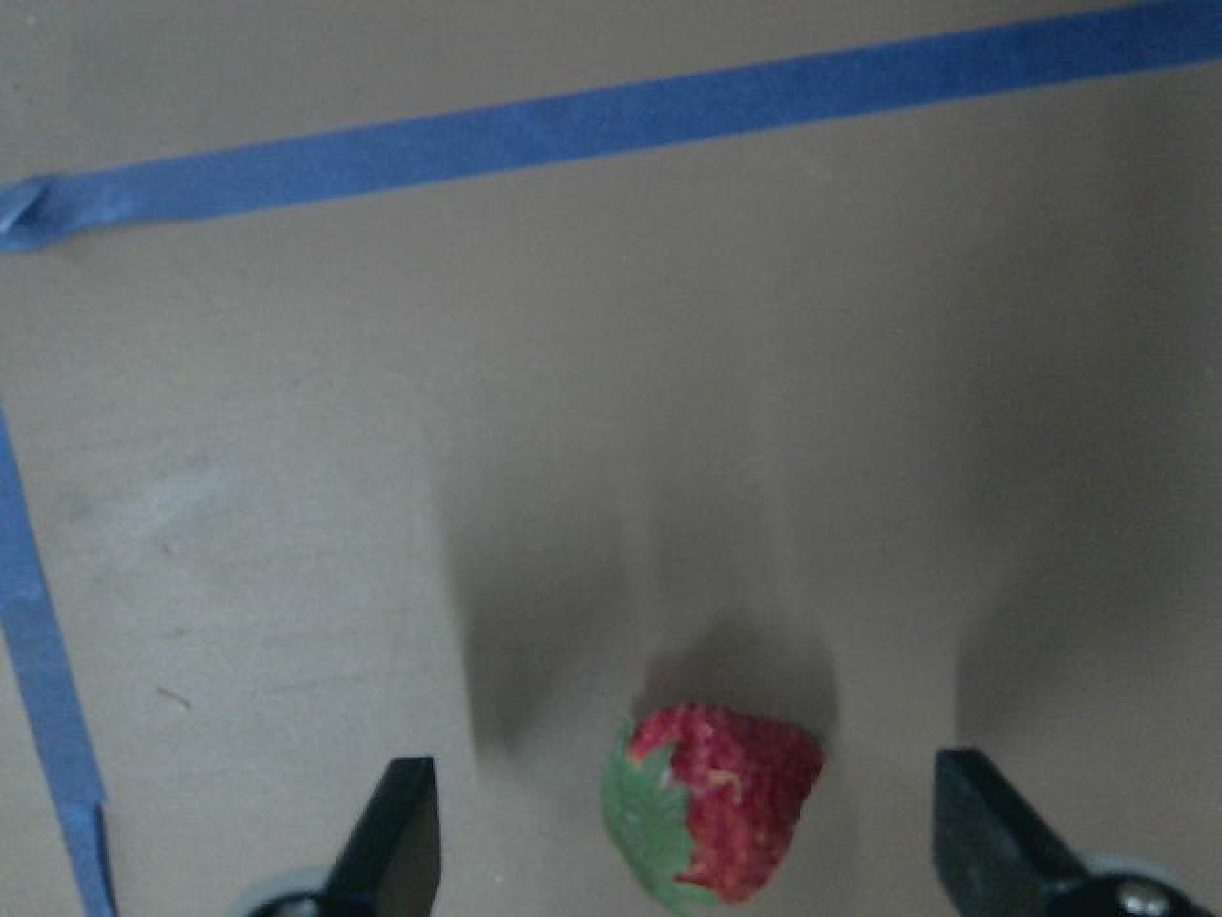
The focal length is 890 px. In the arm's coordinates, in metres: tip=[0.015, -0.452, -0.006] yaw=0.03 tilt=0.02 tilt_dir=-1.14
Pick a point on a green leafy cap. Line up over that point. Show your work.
Green leafy cap: pixel (642, 801)
Where the gripper would land: (681, 780)
Error right in the picture: about -0.007 m
Error up in the picture: about 0.008 m (measured in the arm's xy plane; from this camera angle, the point appears below the landing spot)
Picture right, in the arm's axes = (cos(yaw), sin(yaw)) = (cos(0.03), sin(0.03)) = (1.000, 0.030)
Picture up, in the arm's axes = (-sin(yaw), cos(yaw)) = (-0.030, 1.000)
Move = error right * picture right + error up * picture up = -0.007 * (1.000, 0.030) + 0.008 * (-0.030, 1.000) = (-0.007, 0.008) m
New position = tip + move = (0.015, -0.452) + (-0.007, 0.008) = (0.008, -0.444) m
Distance to move = sqrt((-0.007)^2 + 0.008^2) = 0.011 m
Lined up to begin with (within 0.02 m)? 0.011 < 0.02, so yes
